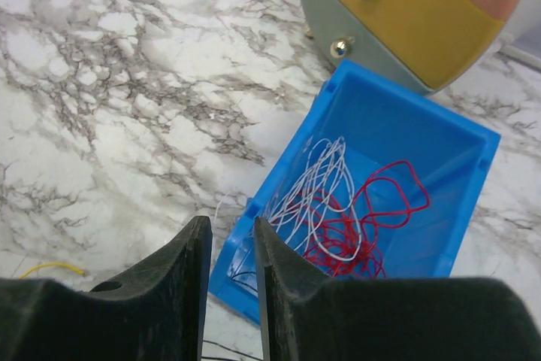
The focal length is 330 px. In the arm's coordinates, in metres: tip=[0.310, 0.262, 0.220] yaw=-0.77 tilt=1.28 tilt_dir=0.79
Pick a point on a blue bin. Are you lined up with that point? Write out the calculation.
Blue bin: pixel (441, 143)
Spot straight below the gripper: (233, 264)
Offset right in the picture ≈ 0.197 m
Offset up in the picture ≈ 0.113 m
Picture right, in the arm's axes = (cos(yaw), sin(yaw)) = (cos(-0.77), sin(-0.77)) = (0.718, -0.696)
Picture up, in the arm's axes = (-sin(yaw), cos(yaw)) = (0.696, 0.718)
Move = offset right × picture right + offset up × picture up = 0.197 × (0.718, -0.696) + 0.113 × (0.696, 0.718) = (0.220, -0.056) m
New position = tip + move = (0.310, 0.262) + (0.220, -0.056) = (0.530, 0.206) m
Length of the move = √(0.220² + (-0.056)²) = 0.227 m
Lined up (within 0.02 m)? 0.227 ≥ 0.02, so no
